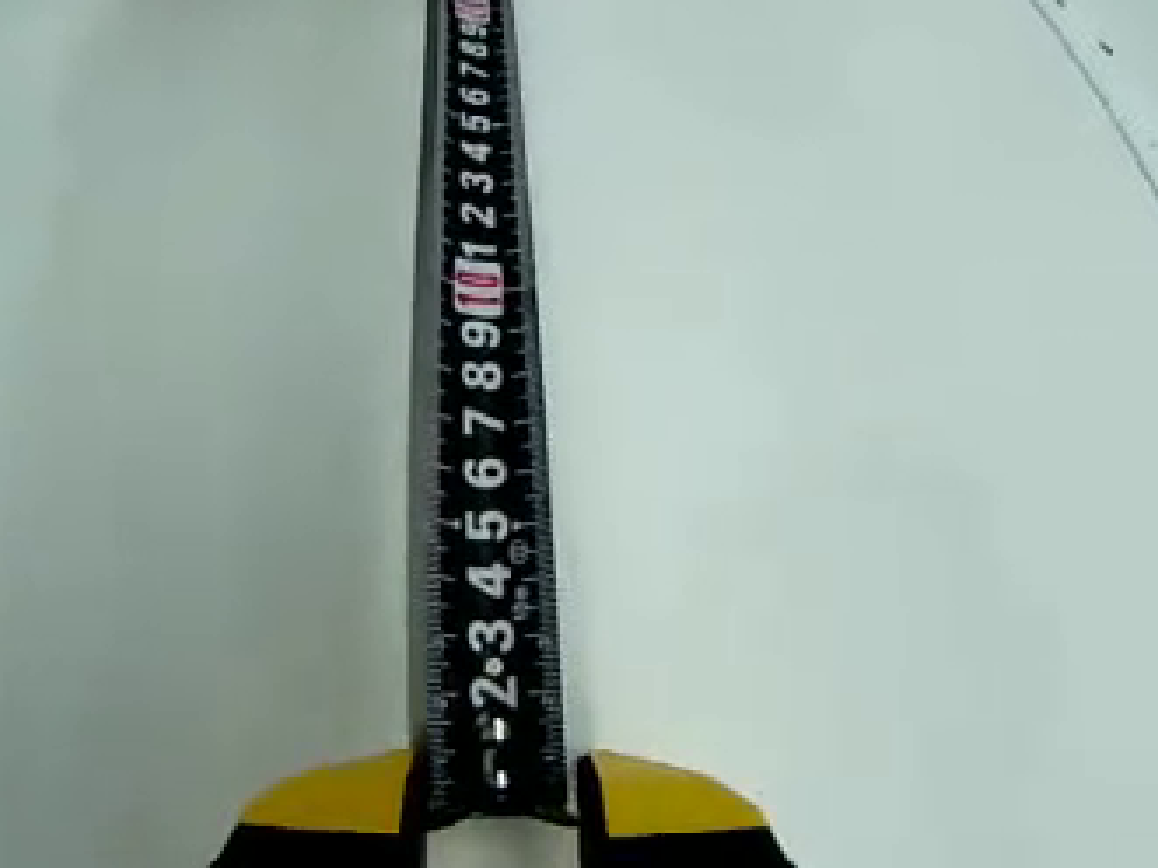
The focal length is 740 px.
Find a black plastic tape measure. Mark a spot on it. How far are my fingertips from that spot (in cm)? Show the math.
Where the fingertips would meet: at (533, 746), depth ~ 12.5 cm
Black plastic tape measure: at (491, 708), depth ~ 11.6 cm
Forward = object depth - fingertip depth = 11.6 - 12.5 = -0.9 cm
Right of the fingertips ~ -0.7 cm
Down from the fingertips ~ -1.2 cm
Straight-line distance = sqrt(forward**2 + right**2 + down**2) = sqrt((-0.9)**2 + (-0.7)**2 + (-1.2)**2) = 1.7 cm
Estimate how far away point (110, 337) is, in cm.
15.5
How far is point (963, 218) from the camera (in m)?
0.19
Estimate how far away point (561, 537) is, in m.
0.15
